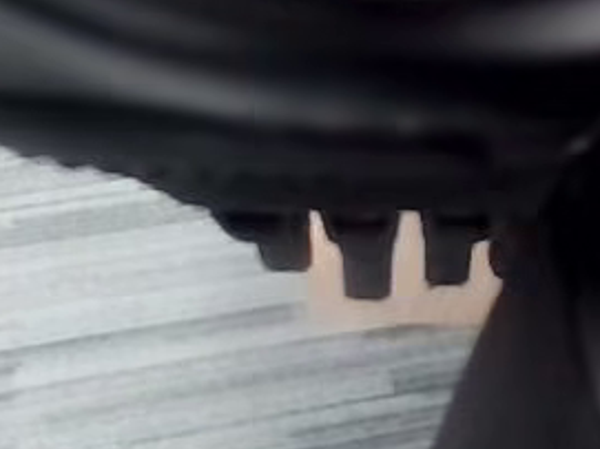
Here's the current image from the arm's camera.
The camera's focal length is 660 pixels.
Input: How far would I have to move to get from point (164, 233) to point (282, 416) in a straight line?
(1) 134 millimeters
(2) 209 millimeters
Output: (2) 209 millimeters
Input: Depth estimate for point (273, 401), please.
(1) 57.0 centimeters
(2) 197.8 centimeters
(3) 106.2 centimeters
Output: (1) 57.0 centimeters
